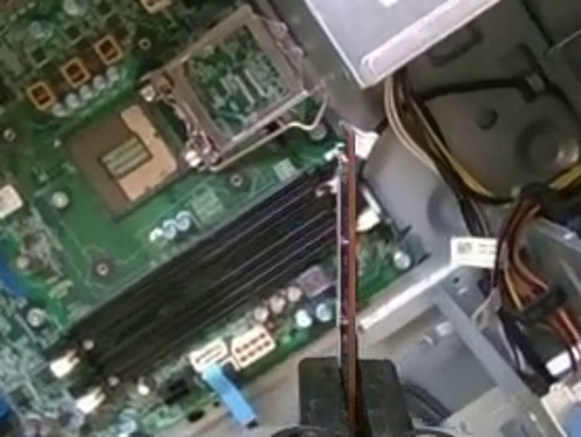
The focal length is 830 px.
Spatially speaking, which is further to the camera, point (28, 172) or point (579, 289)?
point (28, 172)

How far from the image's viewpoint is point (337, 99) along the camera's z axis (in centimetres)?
38.4

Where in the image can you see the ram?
[350,279]

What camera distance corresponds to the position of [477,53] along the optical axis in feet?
1.26

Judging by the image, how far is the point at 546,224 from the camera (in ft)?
1.10

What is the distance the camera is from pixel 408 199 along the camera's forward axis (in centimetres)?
39.4

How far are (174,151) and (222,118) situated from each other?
27 mm

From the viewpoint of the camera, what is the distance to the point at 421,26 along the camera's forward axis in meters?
0.23

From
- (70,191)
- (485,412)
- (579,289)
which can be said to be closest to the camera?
(579,289)

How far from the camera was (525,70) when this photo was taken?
1.263 feet

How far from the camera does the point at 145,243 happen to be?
38.5 cm

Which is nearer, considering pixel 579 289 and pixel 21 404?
pixel 579 289

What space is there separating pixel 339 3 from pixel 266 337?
0.19 metres

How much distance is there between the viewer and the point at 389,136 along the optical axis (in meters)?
0.39

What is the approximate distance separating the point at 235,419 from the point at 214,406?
0.042 feet

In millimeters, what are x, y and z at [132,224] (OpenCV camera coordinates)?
(-73, 2, 383)

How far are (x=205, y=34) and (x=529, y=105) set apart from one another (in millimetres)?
156

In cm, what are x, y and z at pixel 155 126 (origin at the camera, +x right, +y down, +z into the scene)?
(-6.1, -4.2, 37.5)
